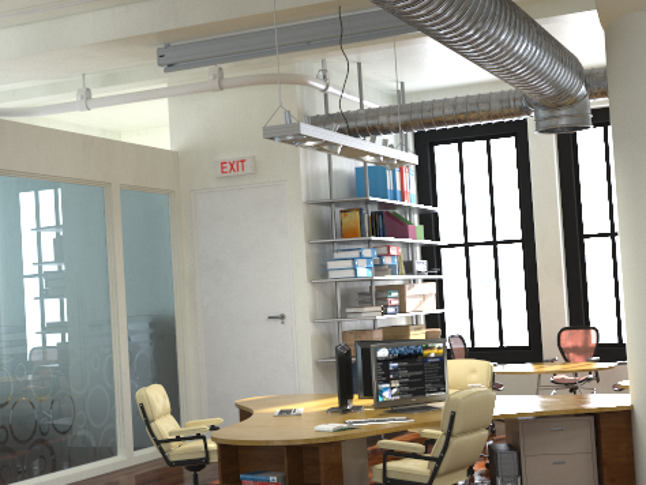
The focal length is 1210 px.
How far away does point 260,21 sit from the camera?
35.0 ft

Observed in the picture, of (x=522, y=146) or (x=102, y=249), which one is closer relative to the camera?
(x=102, y=249)

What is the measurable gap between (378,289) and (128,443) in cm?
406

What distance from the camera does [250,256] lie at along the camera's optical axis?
1394 centimetres

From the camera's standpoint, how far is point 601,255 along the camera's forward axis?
22643mm

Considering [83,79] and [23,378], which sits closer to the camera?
[23,378]

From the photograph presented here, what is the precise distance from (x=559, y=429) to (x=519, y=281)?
42.5 feet

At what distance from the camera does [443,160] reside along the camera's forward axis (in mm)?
22708

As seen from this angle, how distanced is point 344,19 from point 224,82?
285cm

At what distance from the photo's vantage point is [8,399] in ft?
35.6

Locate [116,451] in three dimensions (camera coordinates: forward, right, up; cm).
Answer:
(1260, -218, -222)

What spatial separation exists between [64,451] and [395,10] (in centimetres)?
639

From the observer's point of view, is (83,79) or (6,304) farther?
(83,79)

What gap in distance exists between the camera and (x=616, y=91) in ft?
31.8

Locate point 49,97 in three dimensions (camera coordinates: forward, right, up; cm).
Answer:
(1439, -331, 177)

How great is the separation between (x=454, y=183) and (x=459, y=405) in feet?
48.5

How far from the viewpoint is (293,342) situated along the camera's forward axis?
13715 millimetres

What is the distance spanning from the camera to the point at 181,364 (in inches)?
553

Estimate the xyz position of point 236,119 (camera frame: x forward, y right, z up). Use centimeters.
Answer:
(1401, -102, 143)

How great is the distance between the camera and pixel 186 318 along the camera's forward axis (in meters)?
14.1

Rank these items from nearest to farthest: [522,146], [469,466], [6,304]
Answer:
[469,466]
[6,304]
[522,146]

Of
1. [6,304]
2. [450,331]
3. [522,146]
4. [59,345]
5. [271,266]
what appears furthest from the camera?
[450,331]

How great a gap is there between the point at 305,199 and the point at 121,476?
3832mm
